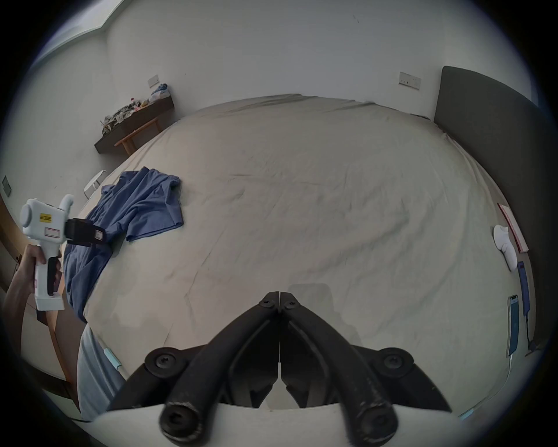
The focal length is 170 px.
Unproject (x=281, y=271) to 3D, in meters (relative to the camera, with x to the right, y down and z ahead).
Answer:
(0.003, 0.061, 0.208)

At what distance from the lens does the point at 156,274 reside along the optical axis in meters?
0.216

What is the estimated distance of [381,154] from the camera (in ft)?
1.217

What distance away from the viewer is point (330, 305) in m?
0.173

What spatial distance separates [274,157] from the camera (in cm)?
38.9

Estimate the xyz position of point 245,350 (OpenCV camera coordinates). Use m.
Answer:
(-0.014, 0.053, 0.056)

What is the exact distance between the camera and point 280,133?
0.486 m

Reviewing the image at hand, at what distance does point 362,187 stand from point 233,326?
1.038 feet

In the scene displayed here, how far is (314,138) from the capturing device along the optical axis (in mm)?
445

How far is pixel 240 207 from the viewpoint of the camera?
287 millimetres

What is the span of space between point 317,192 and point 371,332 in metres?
0.238

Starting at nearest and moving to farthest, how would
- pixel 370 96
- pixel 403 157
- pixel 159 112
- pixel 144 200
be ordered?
1. pixel 144 200
2. pixel 403 157
3. pixel 370 96
4. pixel 159 112

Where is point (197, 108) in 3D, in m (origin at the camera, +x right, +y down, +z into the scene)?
(-0.752, -1.063, 1.163)

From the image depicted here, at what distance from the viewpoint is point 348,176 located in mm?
316

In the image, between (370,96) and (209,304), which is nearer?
(209,304)

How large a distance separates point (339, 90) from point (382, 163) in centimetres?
96.2

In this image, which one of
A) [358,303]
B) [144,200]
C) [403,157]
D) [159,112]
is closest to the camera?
[358,303]

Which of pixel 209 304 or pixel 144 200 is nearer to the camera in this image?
pixel 209 304

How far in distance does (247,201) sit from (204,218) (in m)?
0.086

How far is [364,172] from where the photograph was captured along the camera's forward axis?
323 mm

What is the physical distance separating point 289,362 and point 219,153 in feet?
1.653

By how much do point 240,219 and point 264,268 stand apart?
0.322 feet

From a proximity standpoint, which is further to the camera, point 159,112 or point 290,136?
point 159,112
